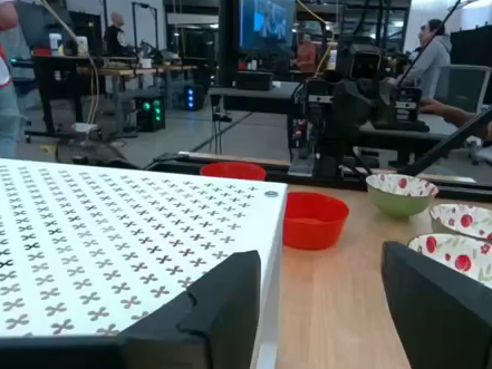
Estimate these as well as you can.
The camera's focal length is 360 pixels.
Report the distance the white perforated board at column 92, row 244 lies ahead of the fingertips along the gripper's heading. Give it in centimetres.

6.1 centimetres

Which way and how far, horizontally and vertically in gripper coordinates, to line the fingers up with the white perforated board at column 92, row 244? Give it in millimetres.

left: 106 millimetres, down: 30 millimetres

